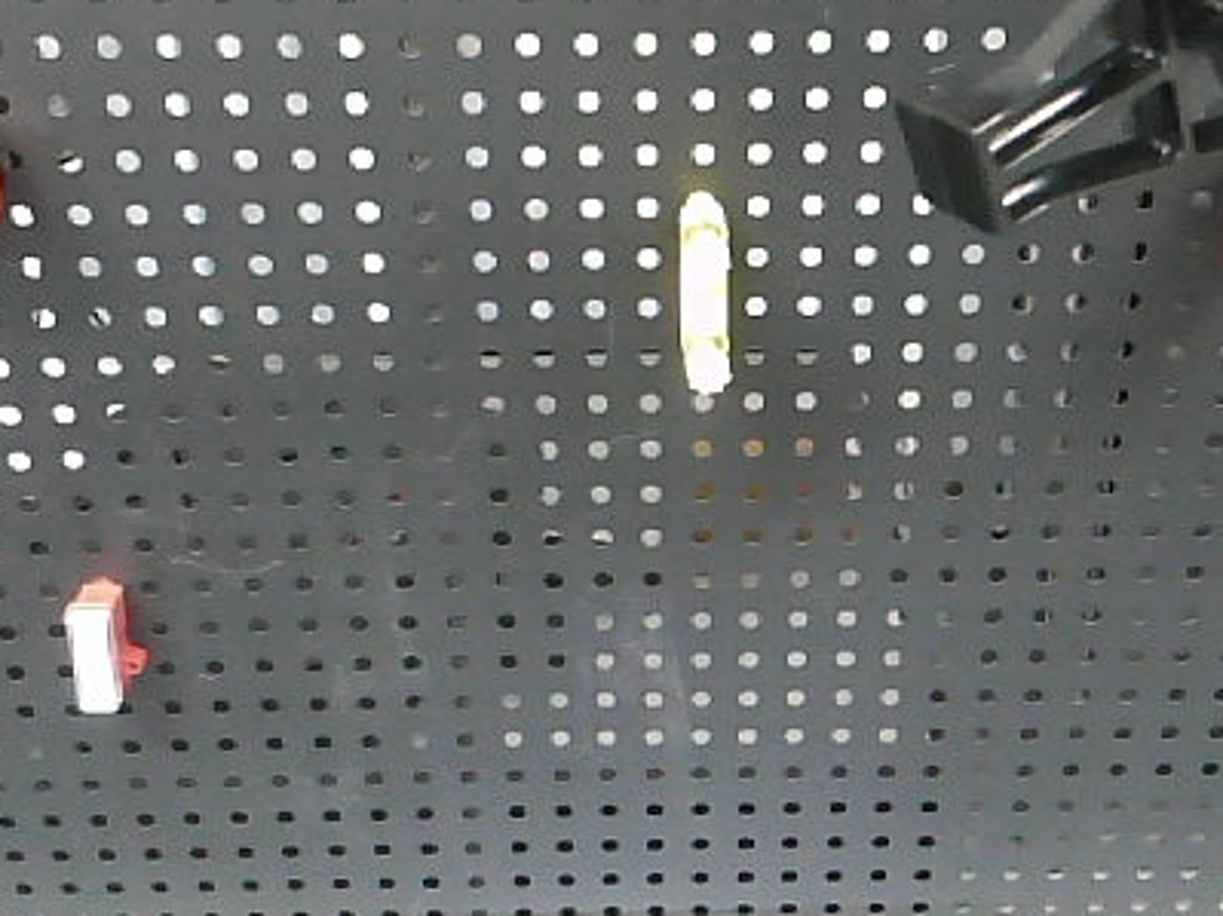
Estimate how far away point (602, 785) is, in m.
0.52
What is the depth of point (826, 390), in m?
0.46
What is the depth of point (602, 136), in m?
0.42
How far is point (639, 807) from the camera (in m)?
0.52
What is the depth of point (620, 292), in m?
0.44
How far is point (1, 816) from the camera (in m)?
0.52
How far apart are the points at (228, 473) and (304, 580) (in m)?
0.04
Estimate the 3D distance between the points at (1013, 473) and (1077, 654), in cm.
7.3
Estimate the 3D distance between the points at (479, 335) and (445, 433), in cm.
3.5
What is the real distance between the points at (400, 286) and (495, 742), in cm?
16.8
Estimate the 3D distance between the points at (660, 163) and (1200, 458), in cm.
19.2
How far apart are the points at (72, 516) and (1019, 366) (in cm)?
29.5
